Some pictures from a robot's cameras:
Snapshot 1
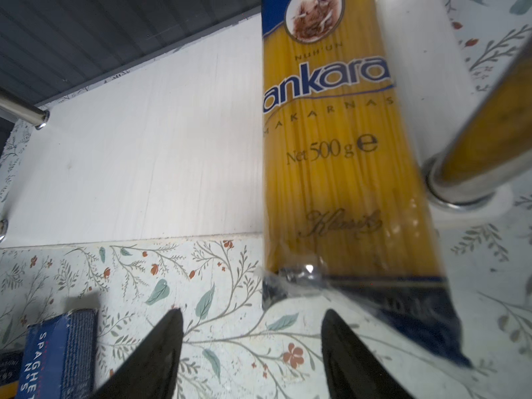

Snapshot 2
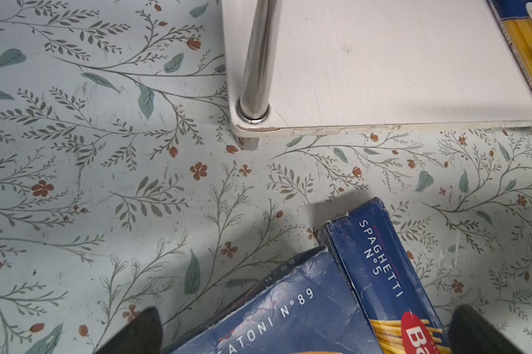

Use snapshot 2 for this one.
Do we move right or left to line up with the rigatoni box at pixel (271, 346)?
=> For the rigatoni box at pixel (271, 346), it's left.
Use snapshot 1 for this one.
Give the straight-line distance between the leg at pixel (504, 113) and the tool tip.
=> roughly 110mm
